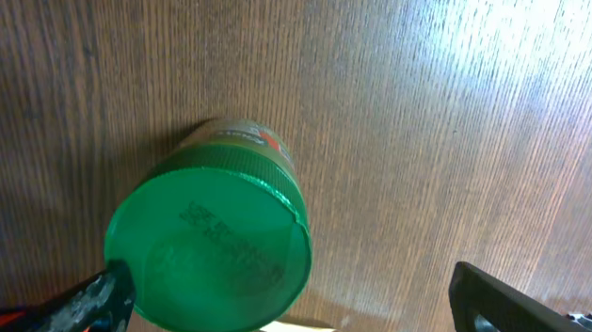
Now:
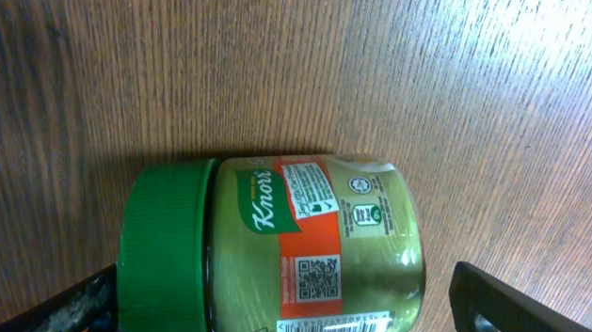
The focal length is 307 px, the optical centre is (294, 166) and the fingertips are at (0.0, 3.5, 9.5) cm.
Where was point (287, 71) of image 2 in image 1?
[258, 76]
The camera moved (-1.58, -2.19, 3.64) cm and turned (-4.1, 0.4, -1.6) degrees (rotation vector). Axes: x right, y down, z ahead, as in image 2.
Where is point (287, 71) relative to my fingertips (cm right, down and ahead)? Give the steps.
In image 1: (258, 76)
Lens distortion: small
Without the rotation = (258, 76) rotated by (4.1, -0.4, 1.6) degrees = (258, 50)
Disparity in x = 258 - 287 = -29 px
Pixels from centre = 258 - 294 = -36 px
Depth = (focal length * move right - pixels from centre * move ahead) / disparity = (307 * (-1.58) - (-36) * 3.64) / (-29) = (-485.06 - (-131.04)) / (-29) = -354.02 / (-29) = 12.2 cm
Right of the camera = (x - centre x) * depth / focal length = (287 - 294) * 12.2 / 307 = -0.3 cm
Down from the camera = (y - centre y) * depth / focal length = (71 - 166) * 12.2 / 307 = -3.8 cm
From the fingertips = (right, down, depth) - fingertips = (-0.3, -3.8, 12.2) - (0.0, 3.5, 9.5) = (-0.3, -7.3, 2.7) cm
Between the fingers? no
